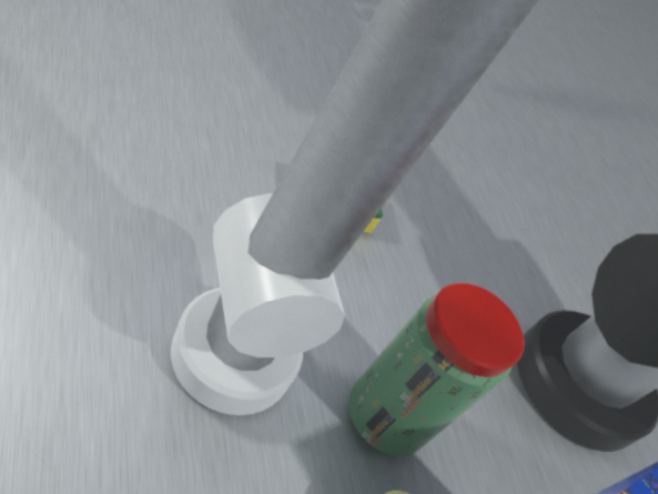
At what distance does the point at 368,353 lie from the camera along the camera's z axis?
22.95 inches

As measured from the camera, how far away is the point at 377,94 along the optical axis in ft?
1.016

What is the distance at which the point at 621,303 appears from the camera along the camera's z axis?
545 mm

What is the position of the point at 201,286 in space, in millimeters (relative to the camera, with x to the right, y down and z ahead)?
(-112, 35, 559)

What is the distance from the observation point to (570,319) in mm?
663

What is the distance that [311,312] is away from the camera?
41.1 cm

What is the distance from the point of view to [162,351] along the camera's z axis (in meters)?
0.506

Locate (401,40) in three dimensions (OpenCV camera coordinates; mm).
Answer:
(32, -92, 292)

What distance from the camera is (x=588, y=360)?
0.594 metres

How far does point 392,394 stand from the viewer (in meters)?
0.476

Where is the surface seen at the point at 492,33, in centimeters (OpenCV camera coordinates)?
(7.0, -9.1, 28.4)

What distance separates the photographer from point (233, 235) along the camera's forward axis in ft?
1.400

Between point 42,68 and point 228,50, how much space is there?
22.9 cm
